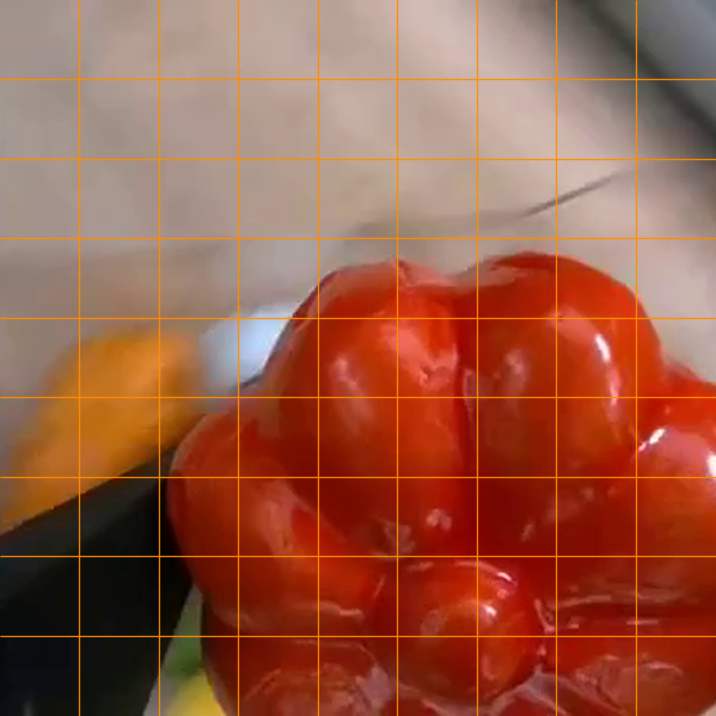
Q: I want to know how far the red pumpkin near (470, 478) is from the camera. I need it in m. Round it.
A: 0.07m
